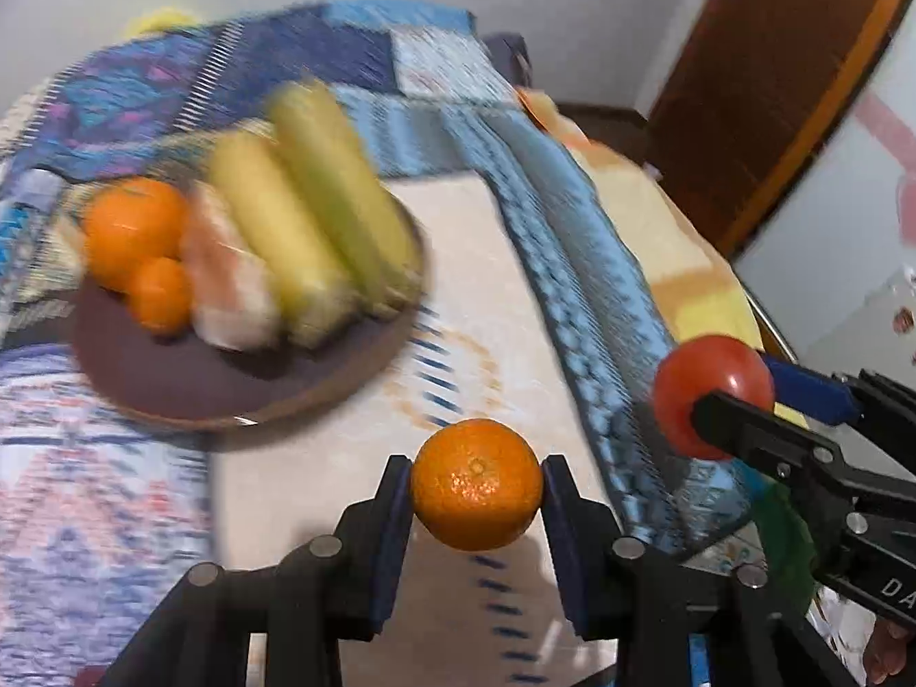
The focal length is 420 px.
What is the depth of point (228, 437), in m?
0.149
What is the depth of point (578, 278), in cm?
24.5
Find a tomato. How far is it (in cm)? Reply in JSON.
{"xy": [701, 365], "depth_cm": 14.2}
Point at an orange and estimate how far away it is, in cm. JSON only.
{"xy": [476, 480], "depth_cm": 10.4}
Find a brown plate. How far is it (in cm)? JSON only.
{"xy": [190, 384], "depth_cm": 14.6}
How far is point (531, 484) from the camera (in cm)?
10.7
